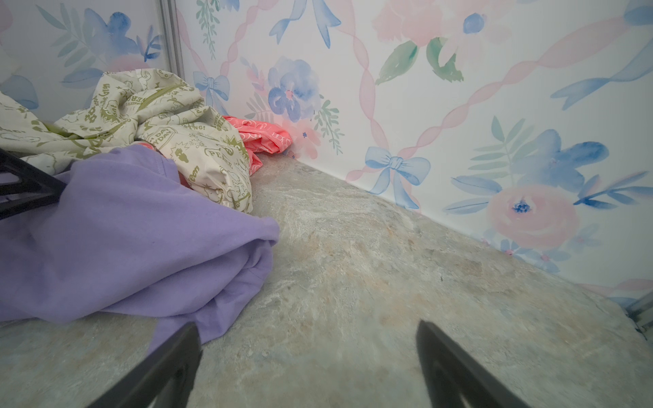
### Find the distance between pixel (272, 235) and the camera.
25.6 cm

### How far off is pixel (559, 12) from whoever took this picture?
33.3 cm

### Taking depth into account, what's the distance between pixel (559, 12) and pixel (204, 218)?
55.3 cm

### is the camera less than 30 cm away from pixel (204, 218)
yes

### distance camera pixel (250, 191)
36.1 cm

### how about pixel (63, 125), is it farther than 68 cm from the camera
no

